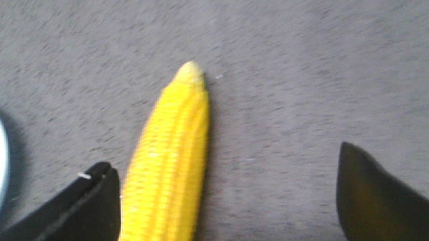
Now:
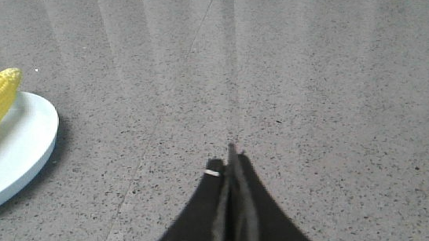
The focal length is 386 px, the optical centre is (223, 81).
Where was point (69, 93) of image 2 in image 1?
[19, 79]
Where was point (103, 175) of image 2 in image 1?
hidden
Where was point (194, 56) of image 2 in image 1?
[174, 14]
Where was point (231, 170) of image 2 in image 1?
on the gripper
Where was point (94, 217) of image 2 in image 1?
out of view
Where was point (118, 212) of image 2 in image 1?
out of view
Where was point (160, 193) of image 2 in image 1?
out of view
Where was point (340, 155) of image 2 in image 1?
hidden
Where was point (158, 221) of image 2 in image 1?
out of view
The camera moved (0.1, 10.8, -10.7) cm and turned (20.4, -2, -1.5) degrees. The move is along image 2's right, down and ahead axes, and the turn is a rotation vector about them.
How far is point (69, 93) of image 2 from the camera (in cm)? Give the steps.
Match in image 1: (19, 79)
Lens distortion: small
With the camera's turn undone = (19, 79) rotated by (-20.4, 2, 1.5) degrees = (22, 215)
Disparity in y = 215 − 93 = 122 px
Pixels from centre = 215 − 81 = 134 px
Depth = (focal length × move down − pixels from centre × move ahead) / disparity = (386 × 10.8 − 134 × (-10.7)) / 122 = (4168.8 − (-1433.8)) / 122 = 5602.6 / 122 = 45.9 cm
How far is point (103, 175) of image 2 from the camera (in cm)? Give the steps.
Match in image 1: hidden, so can't triangulate
Depth ≈ 33.7 cm
